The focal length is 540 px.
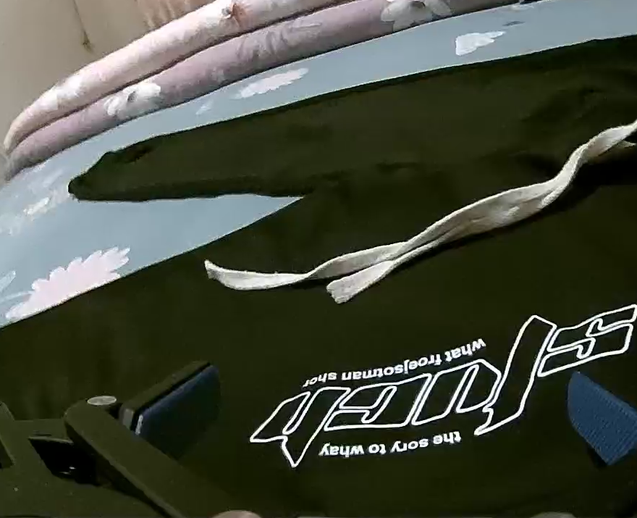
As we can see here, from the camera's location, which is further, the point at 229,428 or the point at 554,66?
the point at 554,66

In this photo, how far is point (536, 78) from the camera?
428mm

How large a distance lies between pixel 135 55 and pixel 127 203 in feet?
2.901

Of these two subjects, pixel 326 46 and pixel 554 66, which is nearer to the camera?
pixel 554 66

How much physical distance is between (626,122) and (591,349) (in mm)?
193

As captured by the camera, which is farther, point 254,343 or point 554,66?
point 554,66

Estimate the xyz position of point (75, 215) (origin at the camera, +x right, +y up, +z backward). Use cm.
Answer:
(-32.6, 5.5, -66.6)

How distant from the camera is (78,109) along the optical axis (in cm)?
142.7

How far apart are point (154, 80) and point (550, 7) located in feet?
3.138

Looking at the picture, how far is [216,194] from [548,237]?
0.337 meters

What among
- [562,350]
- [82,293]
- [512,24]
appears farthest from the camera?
[512,24]

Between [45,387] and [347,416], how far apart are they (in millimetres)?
214

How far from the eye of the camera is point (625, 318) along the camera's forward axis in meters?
0.170

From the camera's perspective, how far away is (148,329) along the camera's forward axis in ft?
1.029

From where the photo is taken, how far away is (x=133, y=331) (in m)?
0.319

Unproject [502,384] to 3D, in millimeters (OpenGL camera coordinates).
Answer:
(64, -45, -178)

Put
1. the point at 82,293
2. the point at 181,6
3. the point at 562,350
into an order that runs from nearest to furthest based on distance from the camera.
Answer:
the point at 562,350
the point at 82,293
the point at 181,6

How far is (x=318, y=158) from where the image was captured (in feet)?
1.469

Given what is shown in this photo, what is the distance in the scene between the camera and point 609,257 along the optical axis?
203 millimetres

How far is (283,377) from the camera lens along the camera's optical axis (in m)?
0.233

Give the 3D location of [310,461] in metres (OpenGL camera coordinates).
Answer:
(-0.004, -0.074, -0.187)

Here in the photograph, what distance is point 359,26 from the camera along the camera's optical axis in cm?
105.1
